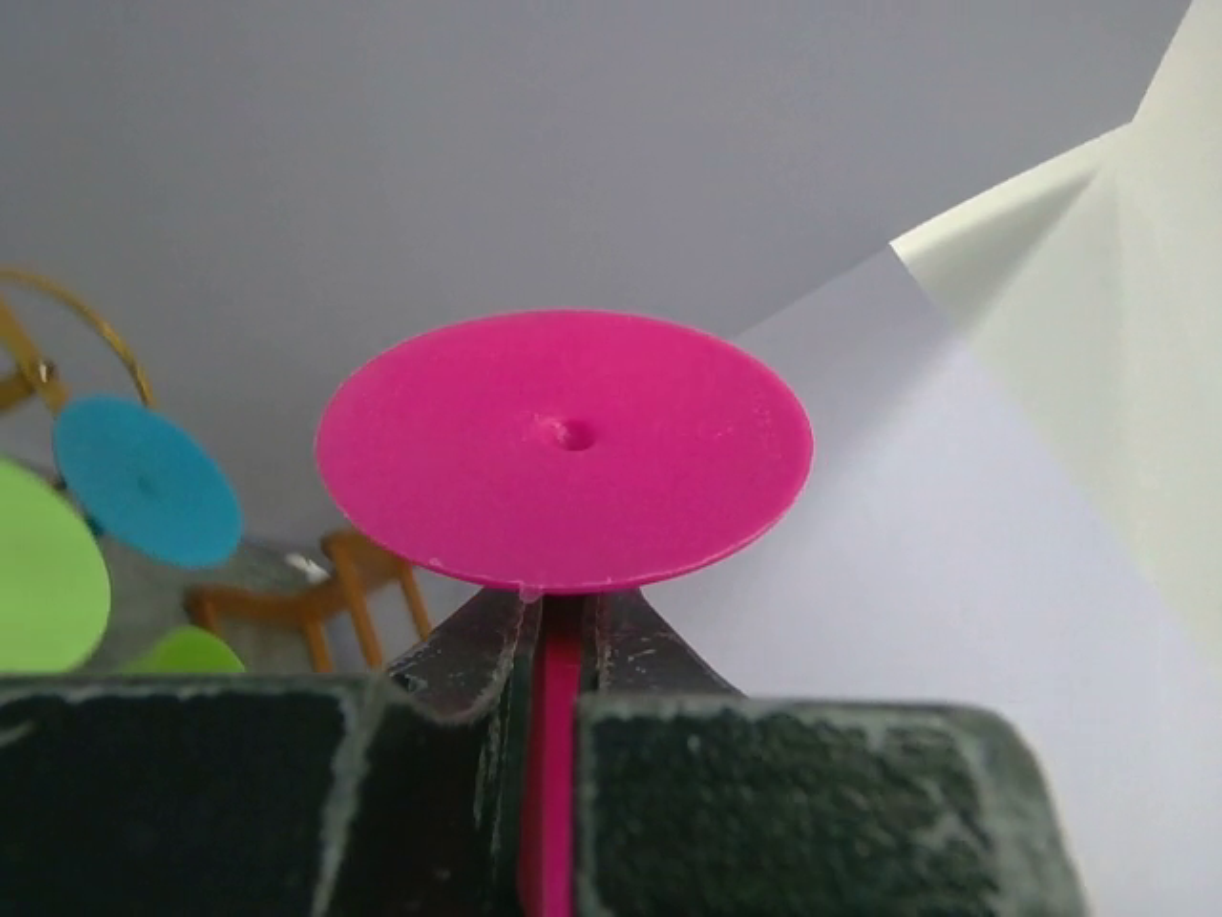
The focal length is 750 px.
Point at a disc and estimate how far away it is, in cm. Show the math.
Pixel: (562, 453)
Edges: (317, 452), (812, 452)
Span in pixels = 812 − 317 = 495 px
Real span ≈ 6.9 cm
Depth = focal length × real span ÷ span in pixels = 750 × 6.9 ÷ 495 = 10.5 cm
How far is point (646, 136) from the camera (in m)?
0.655
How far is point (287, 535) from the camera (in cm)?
94.9
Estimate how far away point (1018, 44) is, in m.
0.752
